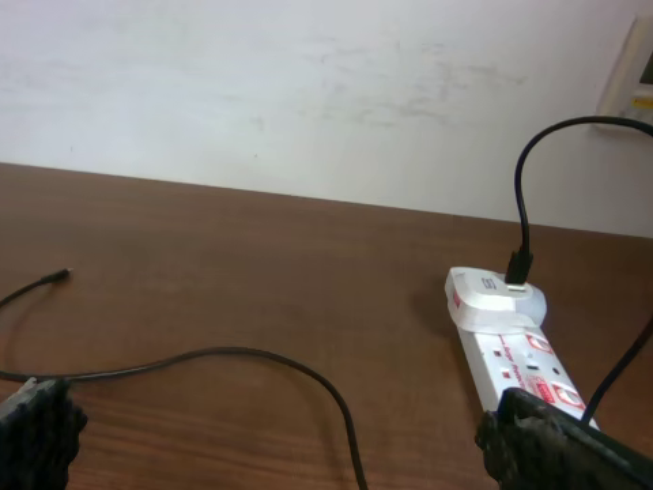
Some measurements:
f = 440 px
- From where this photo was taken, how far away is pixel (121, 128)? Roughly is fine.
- Roughly 0.59 m.
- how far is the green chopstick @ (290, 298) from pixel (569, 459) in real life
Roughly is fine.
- Not in the image.
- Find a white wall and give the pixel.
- (264, 82)
